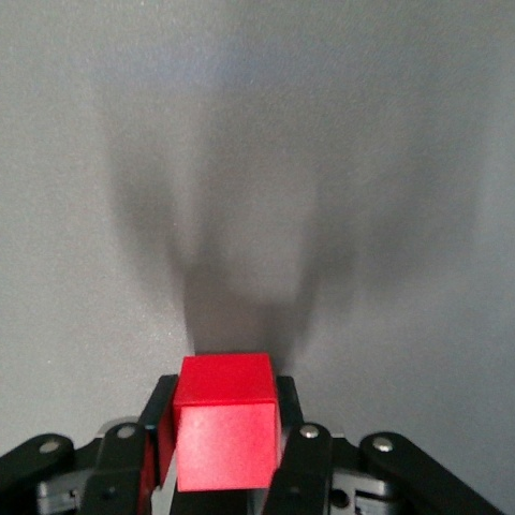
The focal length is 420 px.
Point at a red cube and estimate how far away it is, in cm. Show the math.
Pixel: (224, 421)
Edge pixels: (224, 355), (229, 491)
Apparent size = sqrt((229 - 224)^2 + (491 - 355)^2) = 136 px
Actual size: about 4.6 cm
Distance = focal length * actual size / apparent size = 420 * 4.6 / 136 = 14.2 cm
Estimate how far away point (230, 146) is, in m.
0.155
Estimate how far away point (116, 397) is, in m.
0.184
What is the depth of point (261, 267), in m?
0.168
